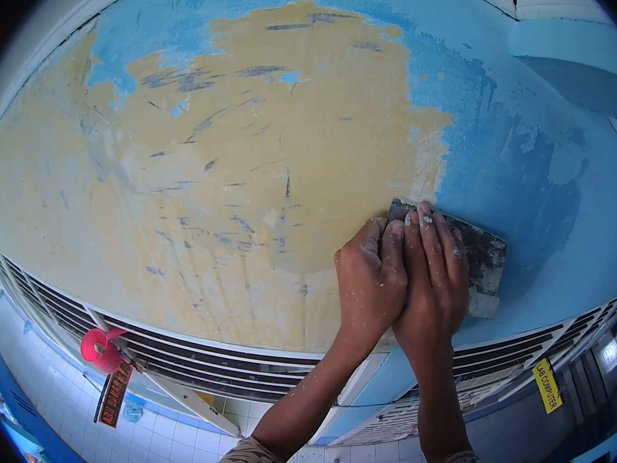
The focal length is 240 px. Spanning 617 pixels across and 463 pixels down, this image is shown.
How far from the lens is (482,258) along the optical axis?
24.6 cm

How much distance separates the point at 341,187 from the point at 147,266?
1.072 feet

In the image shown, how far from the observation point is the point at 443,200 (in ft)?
0.79

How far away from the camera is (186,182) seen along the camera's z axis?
24.3 cm

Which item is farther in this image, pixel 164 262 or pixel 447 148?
pixel 164 262

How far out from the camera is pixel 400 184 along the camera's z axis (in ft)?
0.78

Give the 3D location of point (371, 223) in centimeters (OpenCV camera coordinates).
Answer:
(6.4, -0.8, 23.7)

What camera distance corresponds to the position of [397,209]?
0.804ft

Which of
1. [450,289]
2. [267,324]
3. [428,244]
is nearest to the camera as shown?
[450,289]

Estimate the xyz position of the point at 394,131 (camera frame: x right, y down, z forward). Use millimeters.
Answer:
(83, -98, 207)

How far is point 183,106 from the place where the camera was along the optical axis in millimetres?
195

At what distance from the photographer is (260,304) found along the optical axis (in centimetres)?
35.5

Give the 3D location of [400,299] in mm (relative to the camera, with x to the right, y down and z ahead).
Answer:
(85, 62, 200)

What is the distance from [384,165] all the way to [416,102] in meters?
0.07

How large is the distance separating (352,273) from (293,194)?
10.4cm

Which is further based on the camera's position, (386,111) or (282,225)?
(282,225)

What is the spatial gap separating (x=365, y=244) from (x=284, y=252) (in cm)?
11.6

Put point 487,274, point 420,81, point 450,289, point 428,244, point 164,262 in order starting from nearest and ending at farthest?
point 420,81, point 450,289, point 428,244, point 487,274, point 164,262

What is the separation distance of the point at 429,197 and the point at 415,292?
0.11 meters

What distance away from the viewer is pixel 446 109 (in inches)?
7.33

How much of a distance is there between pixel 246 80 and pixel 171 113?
0.09m

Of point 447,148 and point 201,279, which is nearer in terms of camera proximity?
point 447,148

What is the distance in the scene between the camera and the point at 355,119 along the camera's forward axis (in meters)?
0.20
